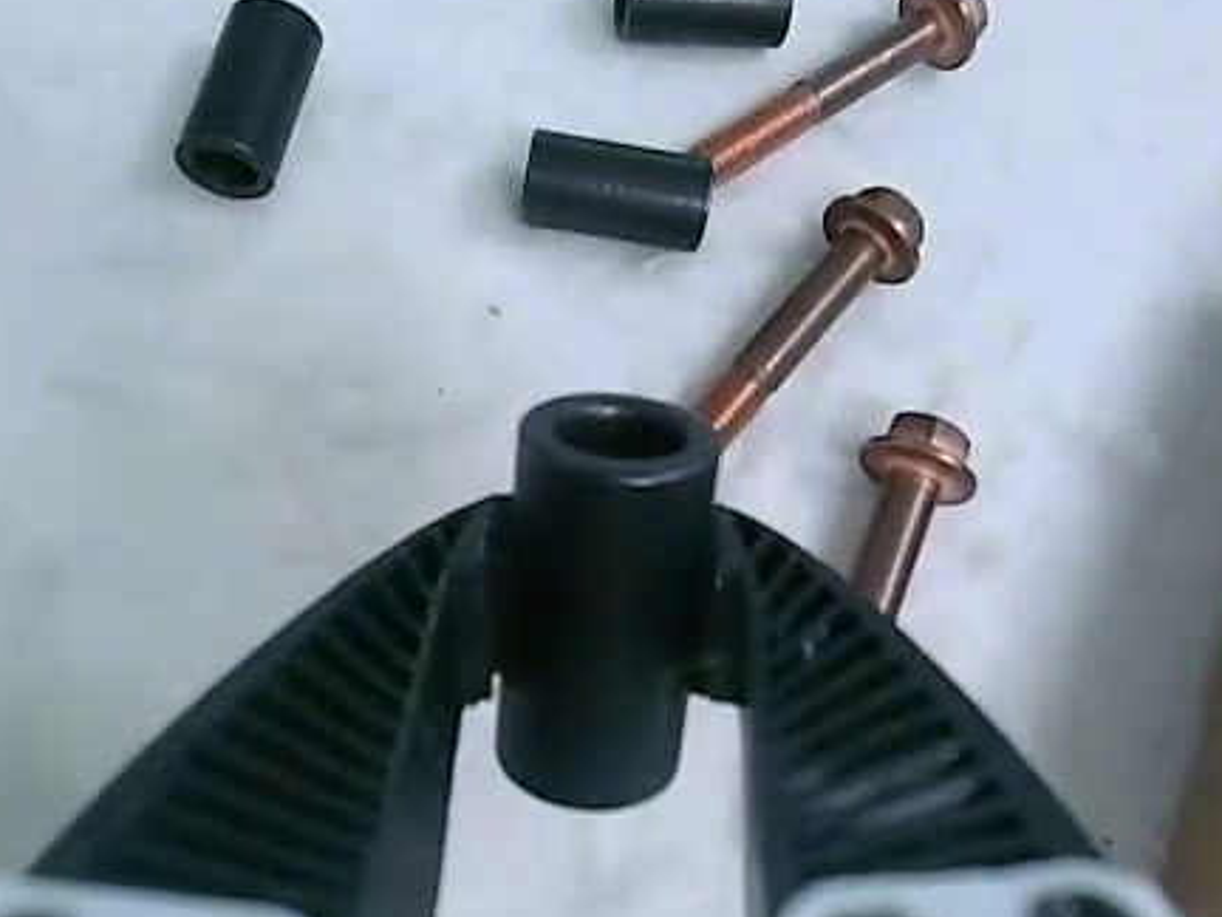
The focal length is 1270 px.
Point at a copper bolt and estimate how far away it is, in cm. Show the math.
Location: (875, 227)
Edge pixels: (705, 390), (911, 204)
Size in the image = sqrt((911 - 705)^2 + (390 - 204)^2) = 278 px
Actual size: about 5.3 cm
Distance = focal length * actual size / size in the image = 1270 * 5.3 / 278 = 24.2 cm
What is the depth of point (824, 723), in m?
0.098
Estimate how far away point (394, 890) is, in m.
0.090
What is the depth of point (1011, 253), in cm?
25.7
